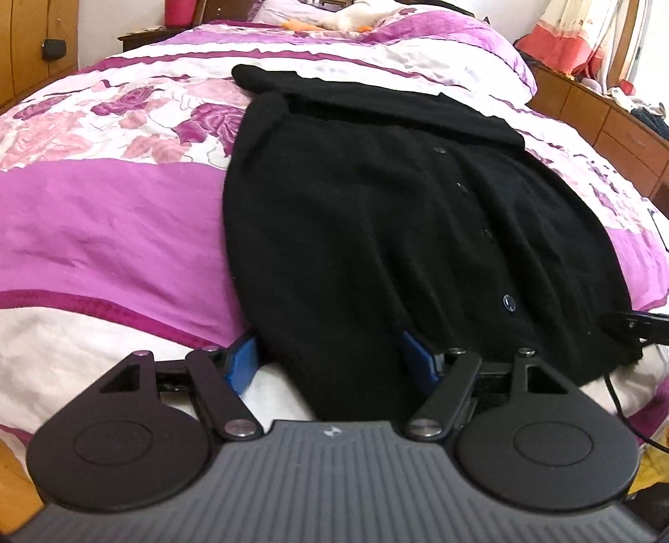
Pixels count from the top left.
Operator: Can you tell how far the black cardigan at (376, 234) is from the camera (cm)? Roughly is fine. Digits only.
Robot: 19
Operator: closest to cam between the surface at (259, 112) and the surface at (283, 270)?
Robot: surface at (283, 270)
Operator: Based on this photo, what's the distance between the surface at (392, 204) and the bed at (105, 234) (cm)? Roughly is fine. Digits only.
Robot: 19
